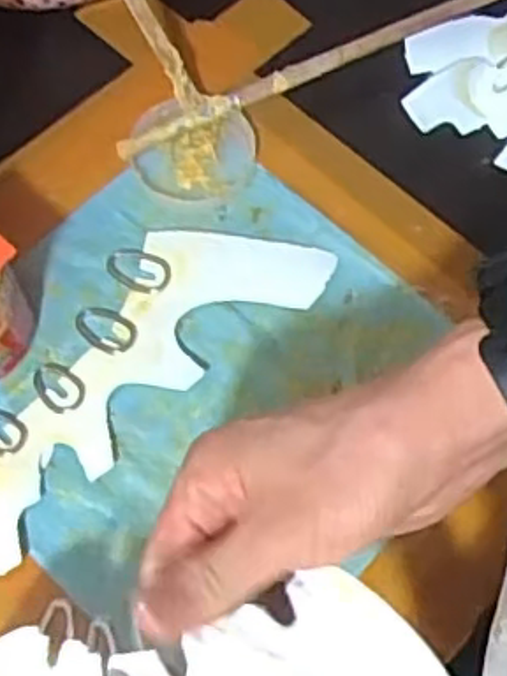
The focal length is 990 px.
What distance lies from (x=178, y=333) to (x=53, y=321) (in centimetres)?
6.3

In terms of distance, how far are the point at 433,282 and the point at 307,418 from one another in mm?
197

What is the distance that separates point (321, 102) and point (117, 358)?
0.599 feet

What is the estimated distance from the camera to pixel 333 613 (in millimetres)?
322

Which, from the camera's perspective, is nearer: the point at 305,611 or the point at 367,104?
the point at 305,611

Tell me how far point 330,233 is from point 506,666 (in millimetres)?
273

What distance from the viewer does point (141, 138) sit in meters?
0.506

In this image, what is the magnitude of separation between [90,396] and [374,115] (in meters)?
0.216

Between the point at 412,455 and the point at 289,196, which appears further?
the point at 289,196

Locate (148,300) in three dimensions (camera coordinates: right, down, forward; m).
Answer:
(-0.052, -0.019, 0.493)

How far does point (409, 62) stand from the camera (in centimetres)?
53.7

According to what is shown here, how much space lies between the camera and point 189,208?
0.508m

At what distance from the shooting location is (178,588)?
1.030 feet

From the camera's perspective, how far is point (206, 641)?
0.315 metres

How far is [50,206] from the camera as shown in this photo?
520 mm

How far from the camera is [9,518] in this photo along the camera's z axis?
451mm

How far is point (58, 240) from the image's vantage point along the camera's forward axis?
1.680ft

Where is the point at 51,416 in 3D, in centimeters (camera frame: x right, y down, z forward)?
(-9.6, 3.7, 47.2)

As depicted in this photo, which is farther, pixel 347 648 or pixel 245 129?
pixel 245 129

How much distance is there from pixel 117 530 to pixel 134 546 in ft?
0.038

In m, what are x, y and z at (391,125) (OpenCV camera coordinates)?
(0.075, -0.115, 0.532)
